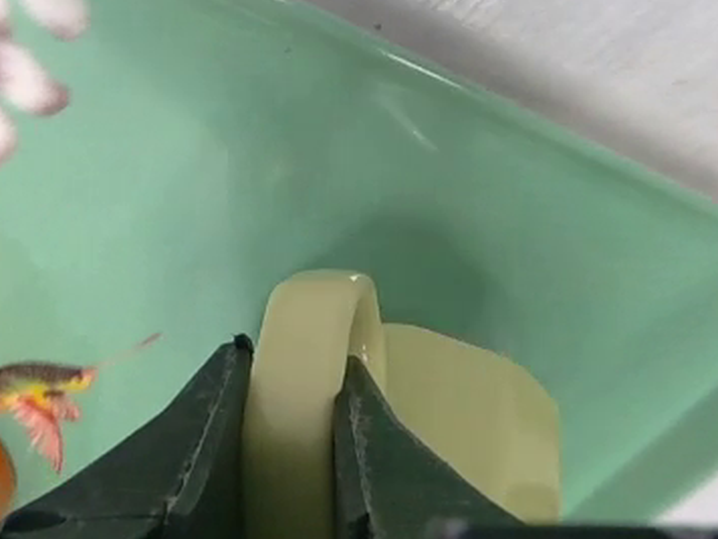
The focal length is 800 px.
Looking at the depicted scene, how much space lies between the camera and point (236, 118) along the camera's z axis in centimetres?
17.9

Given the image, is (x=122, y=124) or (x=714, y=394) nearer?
(x=122, y=124)

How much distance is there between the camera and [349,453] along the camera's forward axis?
95 millimetres

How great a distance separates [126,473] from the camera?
0.285 feet

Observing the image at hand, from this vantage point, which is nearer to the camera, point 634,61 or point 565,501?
point 634,61

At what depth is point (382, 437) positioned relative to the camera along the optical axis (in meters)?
0.100

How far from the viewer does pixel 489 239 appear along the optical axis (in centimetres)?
20.5

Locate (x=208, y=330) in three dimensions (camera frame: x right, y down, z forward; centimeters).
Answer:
(-4.2, 1.7, 21.9)

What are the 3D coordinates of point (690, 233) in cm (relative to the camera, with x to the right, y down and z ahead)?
(8.5, -0.9, 20.7)

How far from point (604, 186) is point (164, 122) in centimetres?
10.6

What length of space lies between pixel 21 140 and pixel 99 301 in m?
0.050

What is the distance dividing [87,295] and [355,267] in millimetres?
72

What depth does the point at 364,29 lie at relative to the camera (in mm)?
169

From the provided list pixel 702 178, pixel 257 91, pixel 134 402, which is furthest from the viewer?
pixel 134 402

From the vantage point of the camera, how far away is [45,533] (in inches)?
2.65

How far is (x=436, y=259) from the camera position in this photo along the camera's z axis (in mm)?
208

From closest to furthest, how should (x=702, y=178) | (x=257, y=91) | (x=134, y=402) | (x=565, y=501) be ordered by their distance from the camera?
1. (x=257, y=91)
2. (x=702, y=178)
3. (x=134, y=402)
4. (x=565, y=501)

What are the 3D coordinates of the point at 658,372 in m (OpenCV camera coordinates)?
(0.089, 0.031, 0.240)

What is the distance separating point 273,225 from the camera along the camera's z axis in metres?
0.198

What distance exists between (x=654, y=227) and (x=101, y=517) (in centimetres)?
16.9

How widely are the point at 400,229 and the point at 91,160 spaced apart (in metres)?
0.077

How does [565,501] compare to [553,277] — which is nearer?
[553,277]

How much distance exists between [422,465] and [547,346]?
0.482 ft
